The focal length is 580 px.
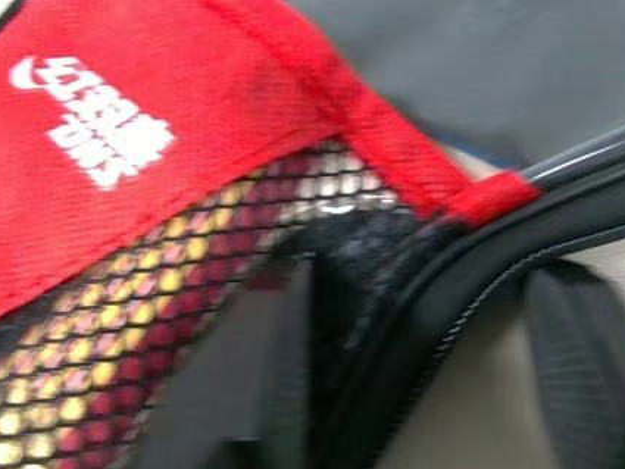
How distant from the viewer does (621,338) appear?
69 mm

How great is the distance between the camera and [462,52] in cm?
11.0

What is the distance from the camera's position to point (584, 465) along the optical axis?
0.071 metres

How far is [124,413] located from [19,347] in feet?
0.080

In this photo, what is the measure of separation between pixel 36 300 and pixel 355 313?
0.058m

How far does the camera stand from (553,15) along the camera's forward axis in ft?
0.351

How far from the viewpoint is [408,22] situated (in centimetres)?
11.2

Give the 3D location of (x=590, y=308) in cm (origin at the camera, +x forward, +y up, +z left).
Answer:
(7.2, -0.9, -3.6)

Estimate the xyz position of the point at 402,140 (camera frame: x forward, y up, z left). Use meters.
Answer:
(0.098, 0.016, -0.015)

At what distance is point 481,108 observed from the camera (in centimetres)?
9.9

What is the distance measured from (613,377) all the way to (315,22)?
8.3 centimetres

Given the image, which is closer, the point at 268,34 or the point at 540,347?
the point at 540,347

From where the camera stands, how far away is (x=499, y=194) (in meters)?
0.085

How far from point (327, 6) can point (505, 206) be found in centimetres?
5.7

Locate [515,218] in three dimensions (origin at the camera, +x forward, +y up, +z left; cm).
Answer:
(8.4, 0.2, -3.0)

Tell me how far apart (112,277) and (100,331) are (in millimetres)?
10

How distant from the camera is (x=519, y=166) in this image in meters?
0.092

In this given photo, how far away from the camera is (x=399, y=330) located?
8.6 centimetres

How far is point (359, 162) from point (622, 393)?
5.4 cm

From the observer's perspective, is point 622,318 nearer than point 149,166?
Yes

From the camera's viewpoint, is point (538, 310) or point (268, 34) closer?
point (538, 310)
